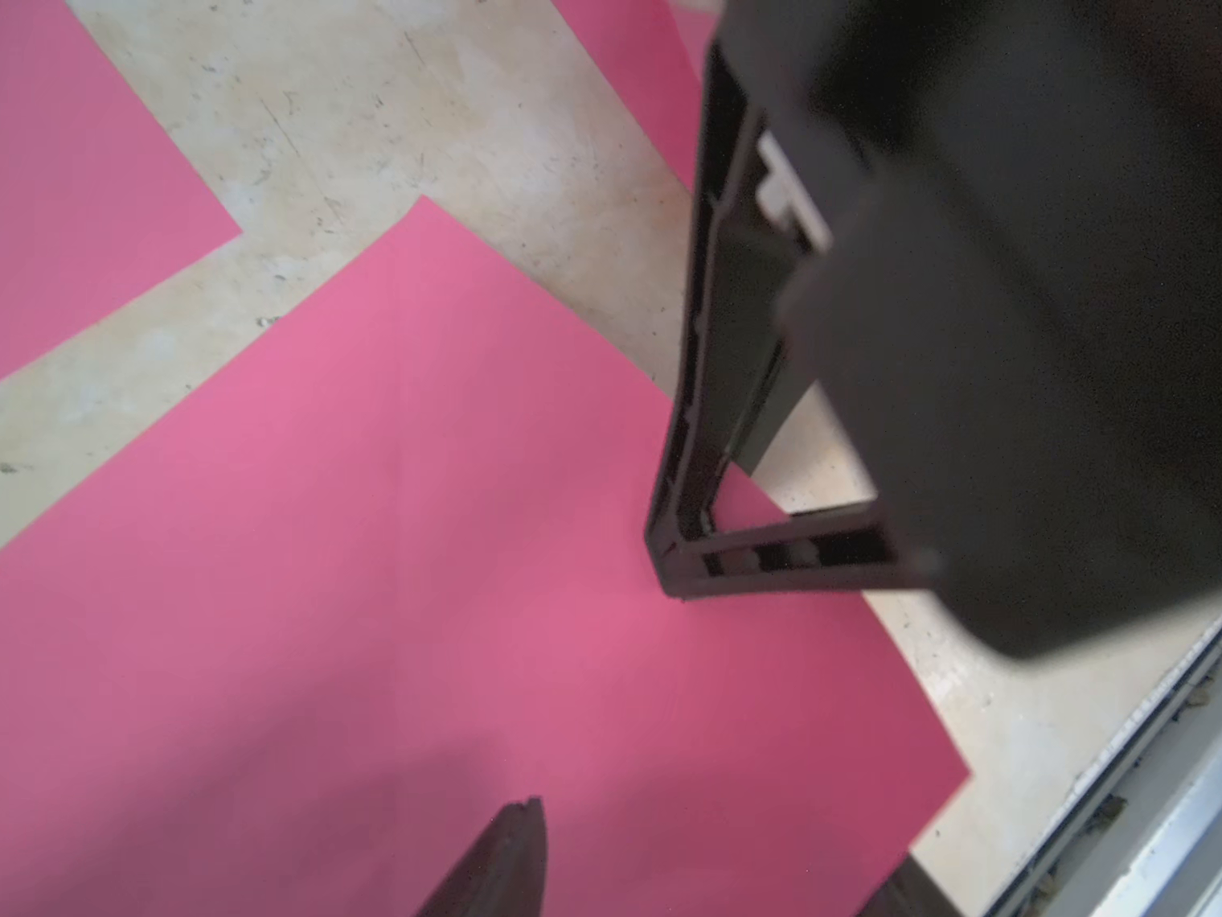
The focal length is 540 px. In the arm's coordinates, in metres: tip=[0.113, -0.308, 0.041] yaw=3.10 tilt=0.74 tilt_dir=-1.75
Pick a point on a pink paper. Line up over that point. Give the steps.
Pink paper: pixel (333, 628)
Spot straight below the gripper: (650, 776)
Error right in the picture ≈ -0.073 m
Error up in the picture ≈ 0.030 m
Picture right, in the arm's axes = (cos(yaw), sin(yaw)) = (cos(3.10), sin(3.10)) = (-0.999, 0.042)
Picture up, in the arm's axes = (-sin(yaw), cos(yaw)) = (-0.042, -0.999)
Move = error right · picture right + error up · picture up = -0.073 · (-0.999, 0.042) + 0.030 · (-0.042, -0.999) = (0.072, -0.033) m
Target = tip + move = (0.113, -0.308) + (0.072, -0.033) = (0.185, -0.341) m
Distance to move = √(0.072² + (-0.033)²) = 0.079 m
Already lined up (within 0.02 m)? 0.079 ≥ 0.02, so no
